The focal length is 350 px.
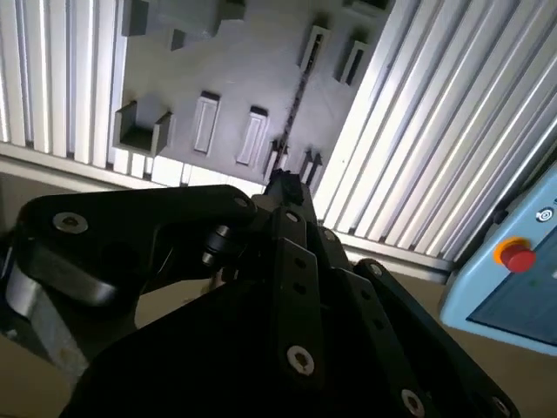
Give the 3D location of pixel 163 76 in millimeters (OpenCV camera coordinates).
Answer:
(-103, -120, 310)

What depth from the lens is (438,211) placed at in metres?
0.390

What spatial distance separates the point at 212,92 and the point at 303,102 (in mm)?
84

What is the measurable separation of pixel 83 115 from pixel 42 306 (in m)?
0.324

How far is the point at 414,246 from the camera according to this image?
41.7cm

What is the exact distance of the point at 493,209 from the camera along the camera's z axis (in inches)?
15.35

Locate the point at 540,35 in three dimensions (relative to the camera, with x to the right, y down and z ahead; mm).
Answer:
(232, -153, 302)

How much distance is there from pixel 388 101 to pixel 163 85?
212mm

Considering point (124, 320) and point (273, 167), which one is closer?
point (124, 320)

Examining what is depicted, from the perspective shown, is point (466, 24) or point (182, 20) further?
point (466, 24)

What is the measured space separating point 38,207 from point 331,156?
0.310 m

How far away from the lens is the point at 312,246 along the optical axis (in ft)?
0.392

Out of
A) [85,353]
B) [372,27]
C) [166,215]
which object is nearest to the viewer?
[85,353]

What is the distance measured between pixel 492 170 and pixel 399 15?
0.191 m

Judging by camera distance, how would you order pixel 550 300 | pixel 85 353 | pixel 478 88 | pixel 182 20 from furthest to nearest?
pixel 550 300, pixel 478 88, pixel 182 20, pixel 85 353

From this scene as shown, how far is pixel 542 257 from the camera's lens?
37.6 centimetres

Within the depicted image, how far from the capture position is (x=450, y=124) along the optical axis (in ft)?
1.119

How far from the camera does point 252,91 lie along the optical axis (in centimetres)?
31.7

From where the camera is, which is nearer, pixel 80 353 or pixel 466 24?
pixel 80 353

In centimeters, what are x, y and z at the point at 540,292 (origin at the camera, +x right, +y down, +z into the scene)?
(31.3, 10.0, 40.6)

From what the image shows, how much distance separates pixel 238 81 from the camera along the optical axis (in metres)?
0.312

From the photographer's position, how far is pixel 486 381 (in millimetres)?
85

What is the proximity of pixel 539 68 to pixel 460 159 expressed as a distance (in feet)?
0.337
